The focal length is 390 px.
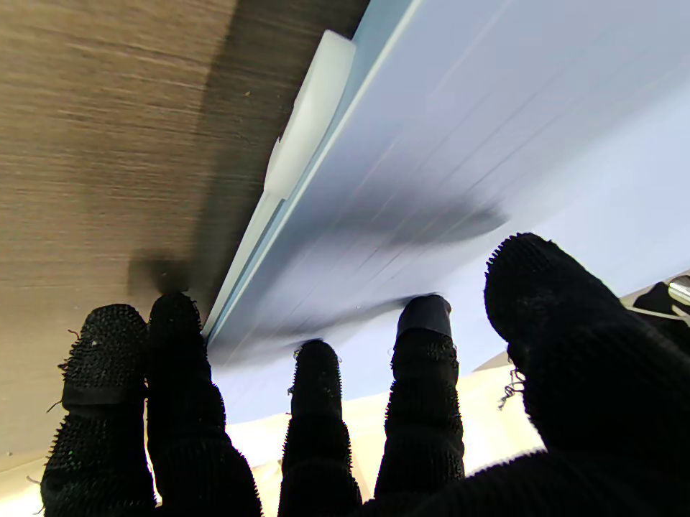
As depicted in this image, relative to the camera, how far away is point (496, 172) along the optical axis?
0.308ft

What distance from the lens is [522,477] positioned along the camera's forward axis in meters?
0.051

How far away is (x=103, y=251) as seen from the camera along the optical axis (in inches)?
4.23

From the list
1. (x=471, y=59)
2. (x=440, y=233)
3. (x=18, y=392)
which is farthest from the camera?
(x=18, y=392)

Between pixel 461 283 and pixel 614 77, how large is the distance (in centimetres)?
7.8

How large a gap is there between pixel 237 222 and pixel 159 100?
45 mm

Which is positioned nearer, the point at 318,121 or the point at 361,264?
the point at 318,121

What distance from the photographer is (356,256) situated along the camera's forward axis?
10.8 centimetres

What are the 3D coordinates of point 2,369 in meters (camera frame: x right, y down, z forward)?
(-0.152, 0.050, 0.159)

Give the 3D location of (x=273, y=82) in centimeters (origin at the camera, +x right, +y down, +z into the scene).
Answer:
(-1.4, -3.5, 7.7)

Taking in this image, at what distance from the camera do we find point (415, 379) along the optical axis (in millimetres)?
132

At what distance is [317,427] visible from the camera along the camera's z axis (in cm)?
12.1

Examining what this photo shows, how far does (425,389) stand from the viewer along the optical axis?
0.130 m

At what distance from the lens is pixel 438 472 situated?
10.9 centimetres

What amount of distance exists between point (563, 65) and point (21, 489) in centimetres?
49.7

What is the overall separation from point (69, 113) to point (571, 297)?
9.6 cm

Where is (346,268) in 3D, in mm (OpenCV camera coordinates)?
(0, 3, 111)

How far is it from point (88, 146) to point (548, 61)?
88 millimetres

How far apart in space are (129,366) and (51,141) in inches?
2.15

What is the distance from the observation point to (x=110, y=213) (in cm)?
9.5

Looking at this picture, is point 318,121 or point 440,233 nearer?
point 318,121

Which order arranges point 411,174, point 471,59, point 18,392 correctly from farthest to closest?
1. point 18,392
2. point 411,174
3. point 471,59

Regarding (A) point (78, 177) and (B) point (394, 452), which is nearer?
(A) point (78, 177)
